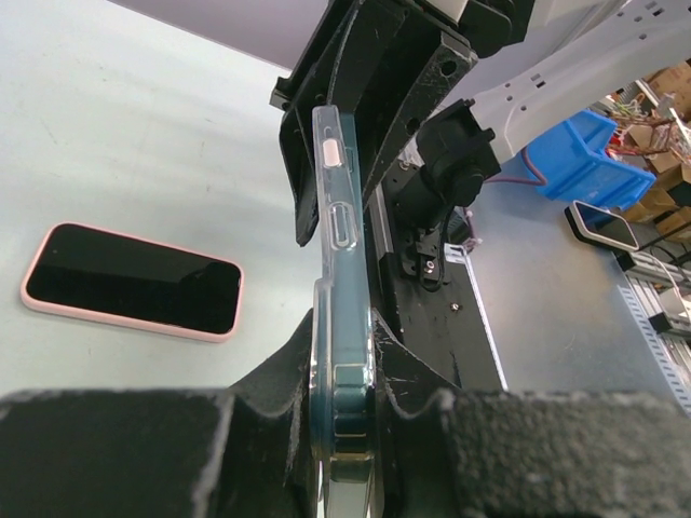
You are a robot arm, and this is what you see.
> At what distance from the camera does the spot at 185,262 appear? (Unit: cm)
35.6 cm
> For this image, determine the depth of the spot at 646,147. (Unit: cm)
338.6 cm
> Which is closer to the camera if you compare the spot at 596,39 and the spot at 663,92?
the spot at 596,39
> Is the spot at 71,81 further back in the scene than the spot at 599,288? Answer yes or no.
no
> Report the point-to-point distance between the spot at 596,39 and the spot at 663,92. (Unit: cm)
433.4 cm
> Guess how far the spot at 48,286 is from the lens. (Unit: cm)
29.6 cm
